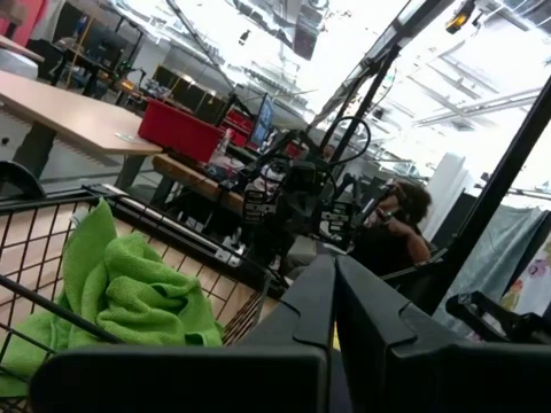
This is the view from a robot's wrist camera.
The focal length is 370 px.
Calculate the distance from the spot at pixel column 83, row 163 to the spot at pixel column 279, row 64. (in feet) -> approx. 9.2ft
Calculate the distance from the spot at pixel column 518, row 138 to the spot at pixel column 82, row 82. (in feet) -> approx. 17.5ft
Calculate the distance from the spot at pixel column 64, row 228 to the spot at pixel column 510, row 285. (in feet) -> approx. 9.7ft
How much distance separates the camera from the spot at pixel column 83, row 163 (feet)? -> approx. 11.5ft
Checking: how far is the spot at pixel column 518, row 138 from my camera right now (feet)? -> approx. 2.4ft
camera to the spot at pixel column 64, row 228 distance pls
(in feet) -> approx. 2.0ft
